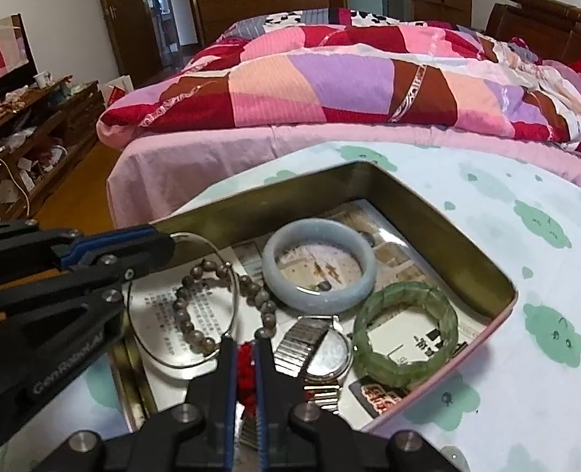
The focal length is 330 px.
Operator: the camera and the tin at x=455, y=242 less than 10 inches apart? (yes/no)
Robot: Yes
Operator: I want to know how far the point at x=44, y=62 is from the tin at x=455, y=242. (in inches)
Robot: 102.8
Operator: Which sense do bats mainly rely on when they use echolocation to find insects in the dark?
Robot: They mainly rely on hearing, listening for the echoes of their own calls.
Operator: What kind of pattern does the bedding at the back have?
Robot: Colourful patchwork-like blocks
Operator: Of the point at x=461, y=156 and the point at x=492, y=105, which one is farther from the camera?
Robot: point at x=492, y=105
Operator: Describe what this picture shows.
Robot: A black robotic gripper reaches into an open tin holding bangles, a beaded bracelet and a watch, with a bed covered in colourful bedding behind it.
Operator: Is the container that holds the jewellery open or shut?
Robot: It is open, with its contents in view.
